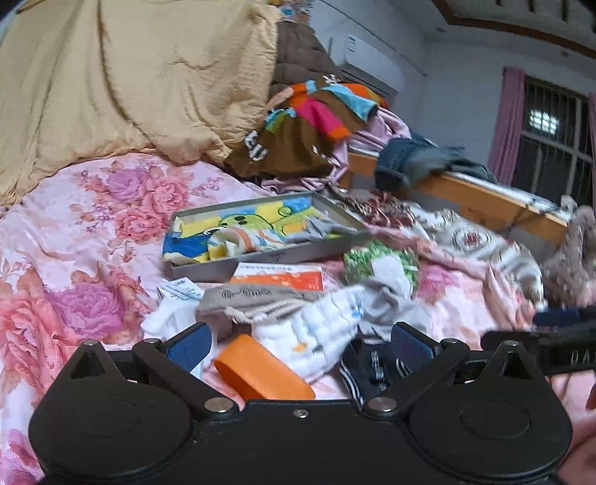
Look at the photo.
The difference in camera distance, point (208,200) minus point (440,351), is 59.2cm.
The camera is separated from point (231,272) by 42.4cm.
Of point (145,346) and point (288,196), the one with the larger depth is point (288,196).
